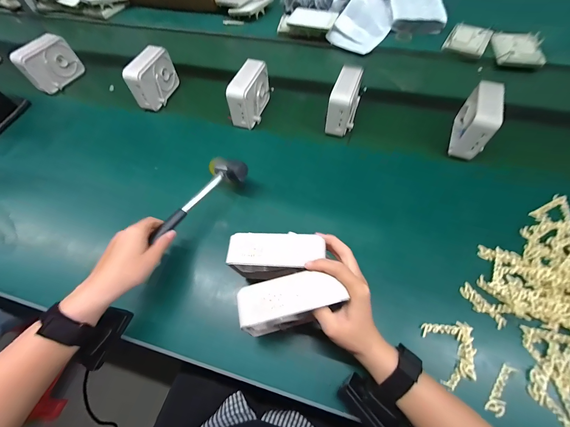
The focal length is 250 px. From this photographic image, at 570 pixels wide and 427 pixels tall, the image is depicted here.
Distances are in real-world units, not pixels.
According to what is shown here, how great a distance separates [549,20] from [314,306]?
0.955m

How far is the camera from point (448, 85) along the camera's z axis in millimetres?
642

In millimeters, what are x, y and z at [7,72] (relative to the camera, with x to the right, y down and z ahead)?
(-871, -445, 801)

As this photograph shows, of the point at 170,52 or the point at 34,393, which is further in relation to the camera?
the point at 170,52

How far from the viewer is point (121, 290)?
1.061 feet

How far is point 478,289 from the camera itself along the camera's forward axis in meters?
0.378

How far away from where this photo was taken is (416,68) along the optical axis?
68.6cm

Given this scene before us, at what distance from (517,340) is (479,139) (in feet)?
1.080

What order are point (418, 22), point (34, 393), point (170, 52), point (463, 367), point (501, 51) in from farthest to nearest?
point (170, 52) → point (418, 22) → point (501, 51) → point (463, 367) → point (34, 393)

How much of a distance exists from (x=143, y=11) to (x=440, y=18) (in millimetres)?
972

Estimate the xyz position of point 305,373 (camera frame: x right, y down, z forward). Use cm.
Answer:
(3.0, 23.1, 36.6)

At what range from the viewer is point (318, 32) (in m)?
0.751

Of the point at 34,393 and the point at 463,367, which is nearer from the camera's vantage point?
the point at 34,393

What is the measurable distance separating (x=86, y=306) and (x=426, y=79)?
84.1 centimetres

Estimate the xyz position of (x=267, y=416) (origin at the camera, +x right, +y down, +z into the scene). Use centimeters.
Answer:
(-2.7, 32.2, 40.4)

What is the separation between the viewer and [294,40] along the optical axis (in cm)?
78.8

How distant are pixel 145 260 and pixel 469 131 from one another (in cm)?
56.7

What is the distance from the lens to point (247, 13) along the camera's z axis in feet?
2.665

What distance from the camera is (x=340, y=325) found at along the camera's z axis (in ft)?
0.910

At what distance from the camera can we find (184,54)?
1.032 metres

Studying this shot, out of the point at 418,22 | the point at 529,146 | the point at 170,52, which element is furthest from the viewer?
the point at 170,52

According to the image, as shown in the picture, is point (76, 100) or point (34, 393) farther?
point (76, 100)

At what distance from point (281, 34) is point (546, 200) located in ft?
2.577
